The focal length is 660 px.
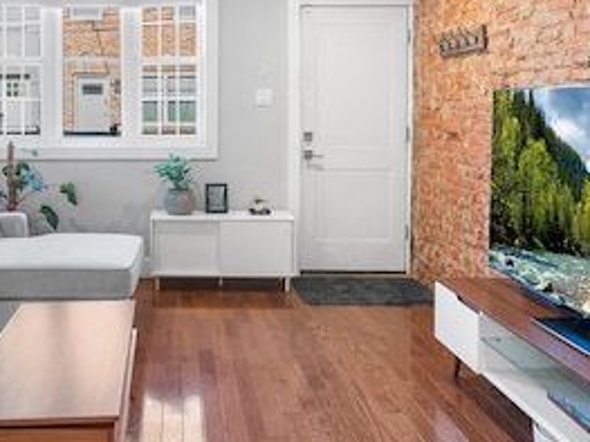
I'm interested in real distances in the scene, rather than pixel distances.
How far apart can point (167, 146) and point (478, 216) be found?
89.1 inches

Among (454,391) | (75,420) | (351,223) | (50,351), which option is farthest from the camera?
(351,223)

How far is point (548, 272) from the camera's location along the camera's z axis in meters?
3.00

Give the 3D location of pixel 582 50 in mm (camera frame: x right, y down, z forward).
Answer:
(1230, -768, 3127)

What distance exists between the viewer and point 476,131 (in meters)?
4.20

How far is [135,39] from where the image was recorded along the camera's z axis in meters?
4.95

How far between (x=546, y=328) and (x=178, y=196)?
106 inches

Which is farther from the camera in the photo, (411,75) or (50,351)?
(411,75)

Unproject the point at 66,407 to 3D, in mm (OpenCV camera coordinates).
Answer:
(-697, 558, 2015)

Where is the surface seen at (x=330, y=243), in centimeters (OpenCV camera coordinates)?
(24, 15, 536)

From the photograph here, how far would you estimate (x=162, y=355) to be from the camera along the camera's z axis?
3.56 metres

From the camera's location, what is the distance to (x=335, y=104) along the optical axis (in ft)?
17.0

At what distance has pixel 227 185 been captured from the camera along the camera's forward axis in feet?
16.8

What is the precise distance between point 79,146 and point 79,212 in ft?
1.66

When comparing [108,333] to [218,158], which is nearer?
[108,333]

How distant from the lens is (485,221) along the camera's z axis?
4118 mm

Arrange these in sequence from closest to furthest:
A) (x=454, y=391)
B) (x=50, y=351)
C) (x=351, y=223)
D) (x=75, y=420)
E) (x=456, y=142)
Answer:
1. (x=75, y=420)
2. (x=50, y=351)
3. (x=454, y=391)
4. (x=456, y=142)
5. (x=351, y=223)

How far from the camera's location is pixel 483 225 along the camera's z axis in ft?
13.6

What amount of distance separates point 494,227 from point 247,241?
1880 mm

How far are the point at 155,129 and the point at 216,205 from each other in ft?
2.62

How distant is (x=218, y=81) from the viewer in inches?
195

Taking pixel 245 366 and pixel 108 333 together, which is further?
pixel 245 366

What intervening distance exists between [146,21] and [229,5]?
678mm
